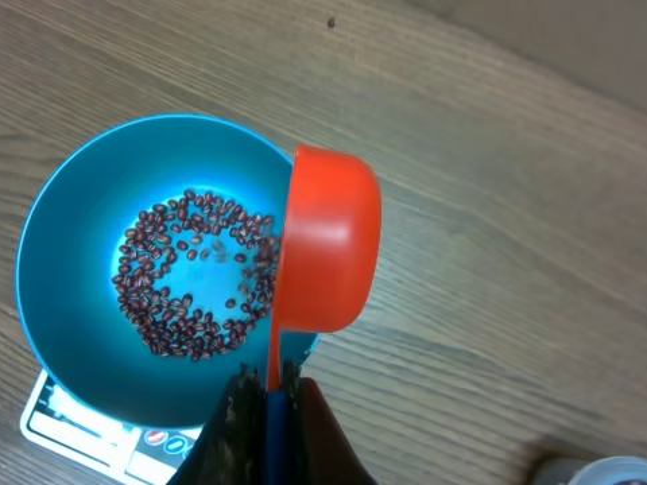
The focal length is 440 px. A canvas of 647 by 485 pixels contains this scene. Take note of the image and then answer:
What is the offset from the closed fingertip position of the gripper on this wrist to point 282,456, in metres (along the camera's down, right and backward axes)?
(0.003, 0.001, 0.019)

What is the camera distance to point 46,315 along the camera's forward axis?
0.222 metres

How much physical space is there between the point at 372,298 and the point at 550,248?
15.0cm

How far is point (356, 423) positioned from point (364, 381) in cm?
3.0

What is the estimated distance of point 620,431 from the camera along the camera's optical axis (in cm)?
34.7

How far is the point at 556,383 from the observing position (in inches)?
13.61

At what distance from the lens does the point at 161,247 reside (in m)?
0.280

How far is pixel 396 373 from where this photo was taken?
0.330 meters

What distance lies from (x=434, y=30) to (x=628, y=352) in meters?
0.303

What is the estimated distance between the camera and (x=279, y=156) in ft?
0.775

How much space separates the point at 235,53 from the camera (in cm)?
35.4

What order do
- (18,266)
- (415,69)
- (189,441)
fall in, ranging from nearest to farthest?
(18,266) → (189,441) → (415,69)

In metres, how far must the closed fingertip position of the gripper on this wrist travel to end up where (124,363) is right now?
0.196

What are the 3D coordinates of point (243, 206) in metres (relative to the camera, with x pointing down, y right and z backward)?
(-0.024, -0.054, -0.289)

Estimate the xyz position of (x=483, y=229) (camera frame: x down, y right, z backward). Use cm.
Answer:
(-1.0, 12.6, -35.7)

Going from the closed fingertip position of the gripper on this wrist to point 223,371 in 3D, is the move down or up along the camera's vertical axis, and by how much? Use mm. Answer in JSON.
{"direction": "down", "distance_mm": 46}

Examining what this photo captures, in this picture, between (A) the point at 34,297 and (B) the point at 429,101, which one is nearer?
(A) the point at 34,297

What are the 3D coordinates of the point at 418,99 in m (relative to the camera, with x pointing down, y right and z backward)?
(-0.119, 0.078, -0.368)

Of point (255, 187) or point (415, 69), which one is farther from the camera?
point (415, 69)

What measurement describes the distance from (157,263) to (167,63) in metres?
0.173

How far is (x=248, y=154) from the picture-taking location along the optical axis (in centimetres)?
25.4

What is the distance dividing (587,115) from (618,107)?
30 mm

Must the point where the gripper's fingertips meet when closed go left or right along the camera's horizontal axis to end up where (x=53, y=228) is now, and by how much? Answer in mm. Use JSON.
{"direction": "left", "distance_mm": 143}

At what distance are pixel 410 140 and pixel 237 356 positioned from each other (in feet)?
0.712

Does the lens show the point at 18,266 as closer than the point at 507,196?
Yes

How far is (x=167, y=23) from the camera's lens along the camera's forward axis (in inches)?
13.77

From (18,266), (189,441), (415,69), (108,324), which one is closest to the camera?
(18,266)
